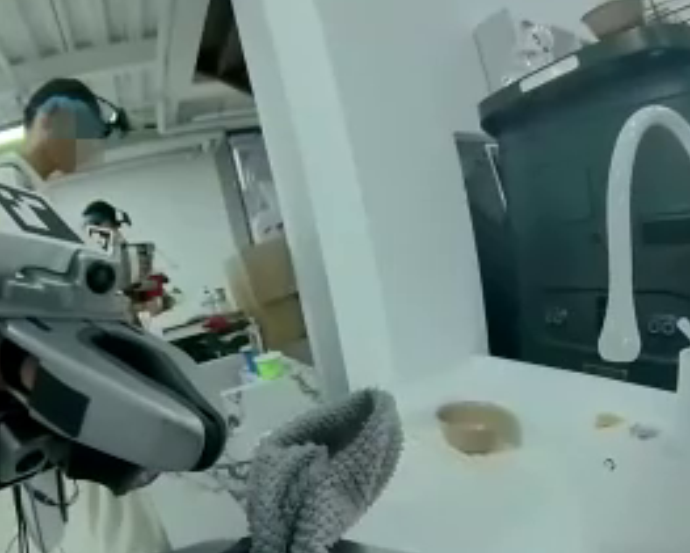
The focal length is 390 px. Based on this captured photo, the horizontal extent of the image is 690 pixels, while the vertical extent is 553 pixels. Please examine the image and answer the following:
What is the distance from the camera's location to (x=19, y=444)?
14.2 cm

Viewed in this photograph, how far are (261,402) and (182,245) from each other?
272.6 cm

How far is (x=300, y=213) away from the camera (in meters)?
1.635

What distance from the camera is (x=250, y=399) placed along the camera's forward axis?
0.874 meters

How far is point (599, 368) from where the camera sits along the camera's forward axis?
74.3 cm

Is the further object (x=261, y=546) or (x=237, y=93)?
(x=237, y=93)

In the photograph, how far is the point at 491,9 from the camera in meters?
2.159

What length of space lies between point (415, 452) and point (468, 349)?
0.313 m

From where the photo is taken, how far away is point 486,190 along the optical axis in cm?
115.0

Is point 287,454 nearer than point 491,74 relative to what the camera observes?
Yes

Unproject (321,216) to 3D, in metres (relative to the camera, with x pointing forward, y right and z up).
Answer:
(0.873, -0.050, 0.132)

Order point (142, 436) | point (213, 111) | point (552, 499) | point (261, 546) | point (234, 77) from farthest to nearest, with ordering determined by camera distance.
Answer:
1. point (213, 111)
2. point (234, 77)
3. point (552, 499)
4. point (142, 436)
5. point (261, 546)

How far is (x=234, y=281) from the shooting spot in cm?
203.5

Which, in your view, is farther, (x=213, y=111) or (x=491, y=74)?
(x=213, y=111)

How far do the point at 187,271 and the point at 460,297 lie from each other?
2.918 meters

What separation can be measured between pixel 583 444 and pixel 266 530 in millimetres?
546

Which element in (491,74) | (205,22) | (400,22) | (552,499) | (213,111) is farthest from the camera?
(213,111)

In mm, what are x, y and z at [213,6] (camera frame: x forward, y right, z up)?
(2218, -753, 1711)

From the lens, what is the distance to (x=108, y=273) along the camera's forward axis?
199 millimetres

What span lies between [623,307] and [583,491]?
359 mm

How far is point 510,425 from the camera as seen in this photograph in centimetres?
56.7

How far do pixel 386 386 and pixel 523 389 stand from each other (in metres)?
0.259

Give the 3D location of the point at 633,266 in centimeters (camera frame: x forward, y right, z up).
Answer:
(66.0, 52.2, 3.5)
